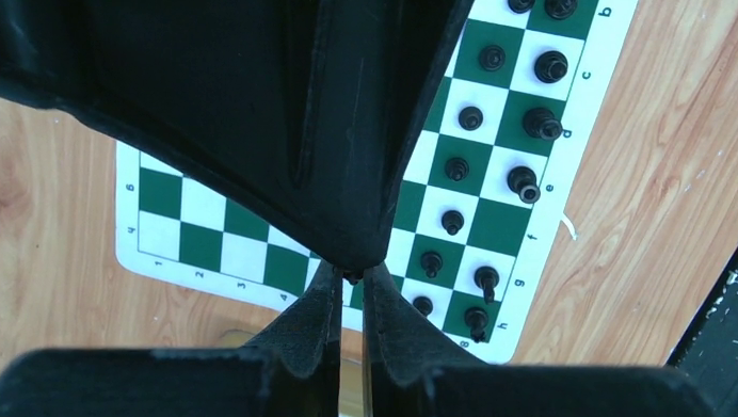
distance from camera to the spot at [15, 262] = 16.1 in
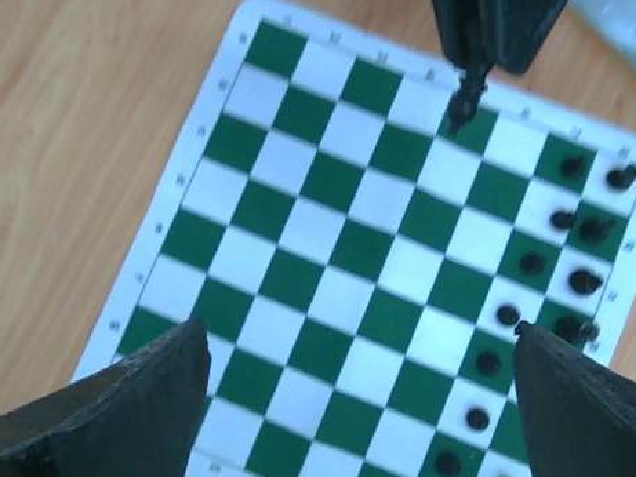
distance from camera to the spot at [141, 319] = 16.4 in
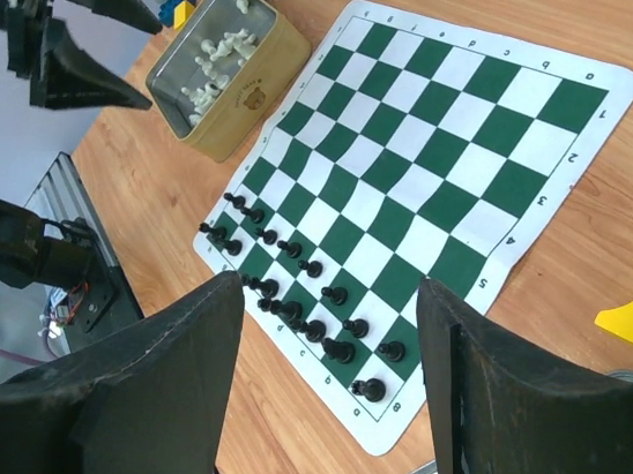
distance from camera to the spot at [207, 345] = 4.5 in
